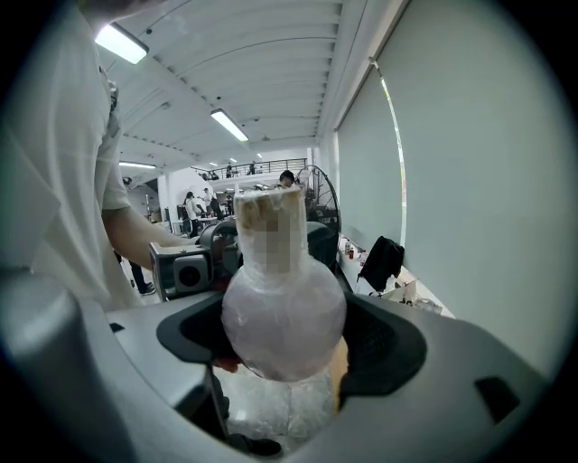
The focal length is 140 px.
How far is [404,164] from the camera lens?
2.878 feet

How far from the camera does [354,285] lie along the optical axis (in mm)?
1538

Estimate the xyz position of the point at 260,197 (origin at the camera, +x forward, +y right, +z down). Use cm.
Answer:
(5.7, -1.1, -1.3)

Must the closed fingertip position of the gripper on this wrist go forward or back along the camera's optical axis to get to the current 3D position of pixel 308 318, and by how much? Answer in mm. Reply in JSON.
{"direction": "back", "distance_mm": 47}

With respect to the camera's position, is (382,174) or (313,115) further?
(313,115)

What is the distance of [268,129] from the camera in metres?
2.995

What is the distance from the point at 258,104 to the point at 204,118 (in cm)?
114.8

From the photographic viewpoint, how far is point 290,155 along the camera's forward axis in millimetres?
4358

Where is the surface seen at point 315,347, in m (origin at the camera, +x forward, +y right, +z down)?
(0.061, 0.015, 0.066)

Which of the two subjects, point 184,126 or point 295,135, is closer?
point 184,126

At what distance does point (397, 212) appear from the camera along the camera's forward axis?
1059 millimetres

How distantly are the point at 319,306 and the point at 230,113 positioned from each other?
10.746 ft

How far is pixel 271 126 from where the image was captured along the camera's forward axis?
9.285 ft

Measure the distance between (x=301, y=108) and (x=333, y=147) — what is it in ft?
3.476

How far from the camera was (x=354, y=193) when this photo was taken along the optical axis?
2.018 meters

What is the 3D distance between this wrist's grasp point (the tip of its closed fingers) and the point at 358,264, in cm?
180.6

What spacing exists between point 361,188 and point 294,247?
206.7 centimetres

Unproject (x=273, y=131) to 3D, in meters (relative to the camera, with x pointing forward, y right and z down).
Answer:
(3.111, -0.373, -2.492)

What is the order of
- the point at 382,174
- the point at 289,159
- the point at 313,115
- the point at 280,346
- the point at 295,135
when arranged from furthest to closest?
1. the point at 289,159
2. the point at 295,135
3. the point at 313,115
4. the point at 382,174
5. the point at 280,346

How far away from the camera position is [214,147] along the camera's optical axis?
3.581 metres

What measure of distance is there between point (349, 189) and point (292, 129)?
2.270 m

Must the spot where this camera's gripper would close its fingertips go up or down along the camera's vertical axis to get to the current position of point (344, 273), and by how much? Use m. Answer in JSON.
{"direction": "down", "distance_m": 0.643}

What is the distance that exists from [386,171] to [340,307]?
157.2cm

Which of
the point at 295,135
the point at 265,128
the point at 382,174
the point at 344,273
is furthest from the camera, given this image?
the point at 295,135

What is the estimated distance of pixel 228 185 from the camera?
4.558 metres

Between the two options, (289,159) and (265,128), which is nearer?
(265,128)

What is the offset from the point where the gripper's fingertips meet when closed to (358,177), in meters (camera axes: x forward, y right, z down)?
(1.728, 1.048, -0.798)
